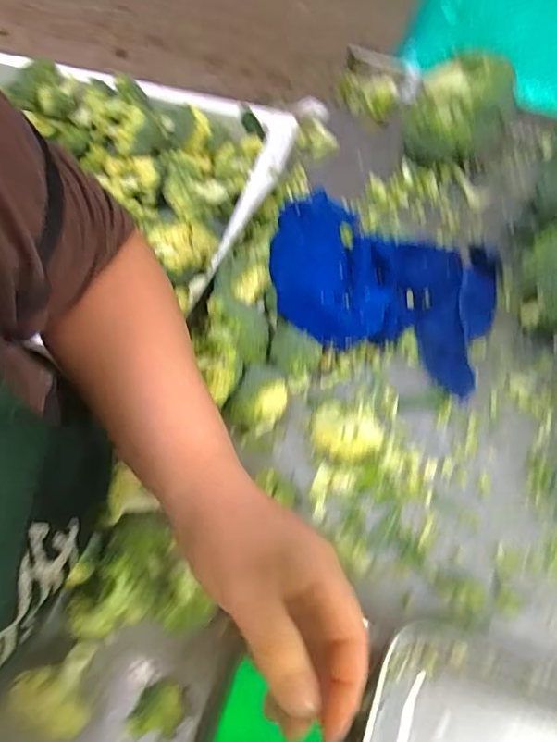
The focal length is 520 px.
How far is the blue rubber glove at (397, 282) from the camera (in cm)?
52.2
